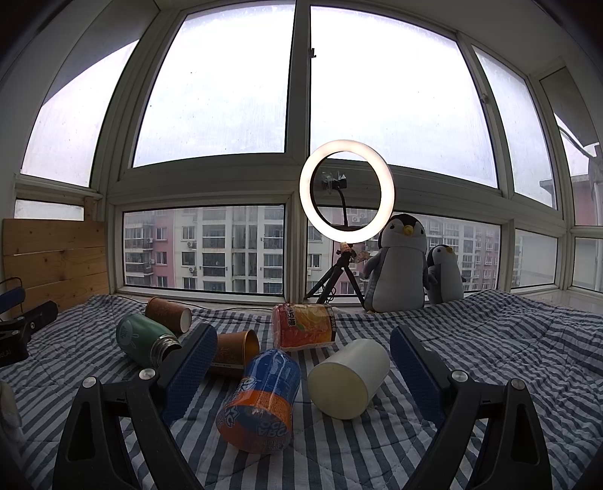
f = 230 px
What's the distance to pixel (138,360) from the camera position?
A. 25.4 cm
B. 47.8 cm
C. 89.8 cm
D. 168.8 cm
A. 25.4 cm
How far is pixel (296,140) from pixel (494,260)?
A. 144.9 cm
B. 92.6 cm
B. 92.6 cm
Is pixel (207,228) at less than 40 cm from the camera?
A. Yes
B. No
B. No
